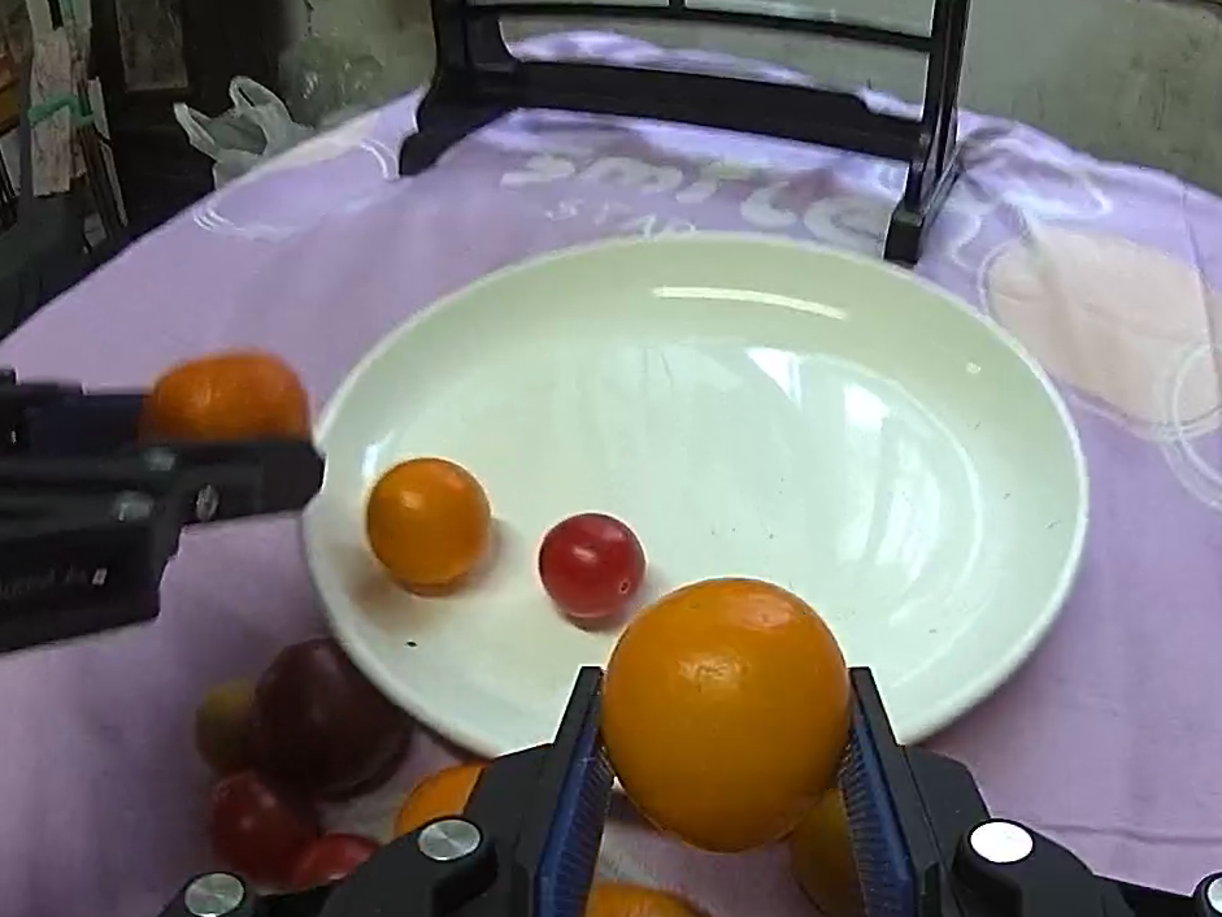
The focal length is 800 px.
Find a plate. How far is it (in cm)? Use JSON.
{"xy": [985, 437], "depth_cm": 27.5}
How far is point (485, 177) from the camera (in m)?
0.464
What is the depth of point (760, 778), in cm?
9.9
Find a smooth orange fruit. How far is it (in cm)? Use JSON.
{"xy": [725, 709], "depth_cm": 10.0}
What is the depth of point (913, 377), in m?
0.302
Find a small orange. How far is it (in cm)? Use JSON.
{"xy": [429, 521], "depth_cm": 21.5}
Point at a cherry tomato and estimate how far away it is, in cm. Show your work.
Pixel: (591, 564)
Edge pixels: (548, 595), (639, 543)
Span in pixels = √((639 − 548)² + (595 − 543)²) = 105 px
Actual span ≈ 3.0 cm
Depth = focal length × actual span ÷ span in pixels = 800 × 3.0 ÷ 105 = 22.9 cm
